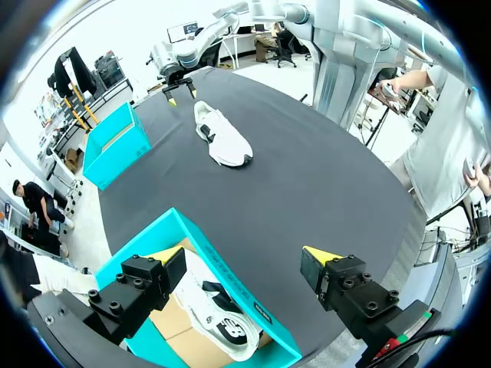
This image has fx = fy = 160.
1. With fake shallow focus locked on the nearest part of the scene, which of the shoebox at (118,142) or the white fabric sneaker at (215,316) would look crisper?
the white fabric sneaker
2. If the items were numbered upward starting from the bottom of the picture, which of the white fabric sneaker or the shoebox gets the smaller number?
the white fabric sneaker
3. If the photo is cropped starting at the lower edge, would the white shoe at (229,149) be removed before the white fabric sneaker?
no
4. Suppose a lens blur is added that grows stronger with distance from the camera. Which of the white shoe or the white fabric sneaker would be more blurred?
the white shoe
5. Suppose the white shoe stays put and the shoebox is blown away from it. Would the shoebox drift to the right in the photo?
no
